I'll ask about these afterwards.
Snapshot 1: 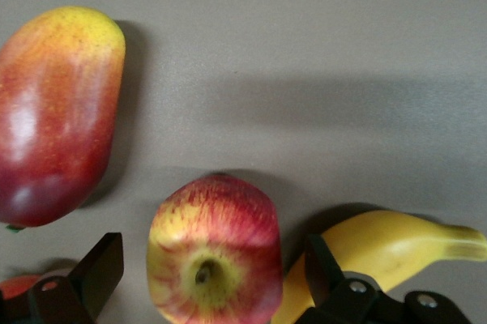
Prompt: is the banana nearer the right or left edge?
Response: right

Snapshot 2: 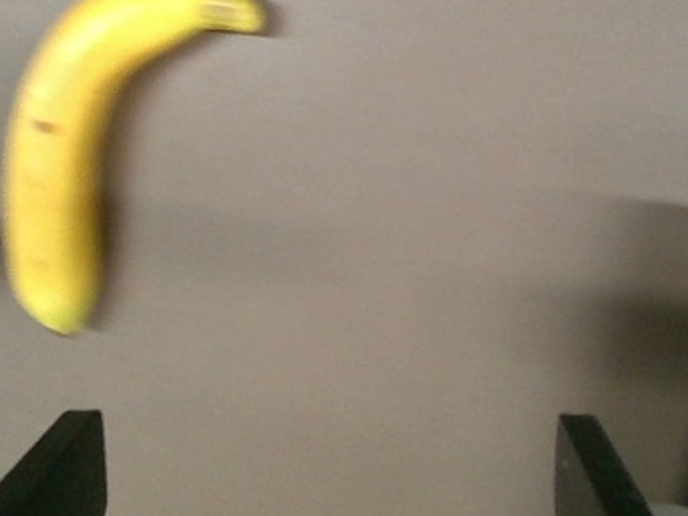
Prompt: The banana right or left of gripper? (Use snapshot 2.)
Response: left

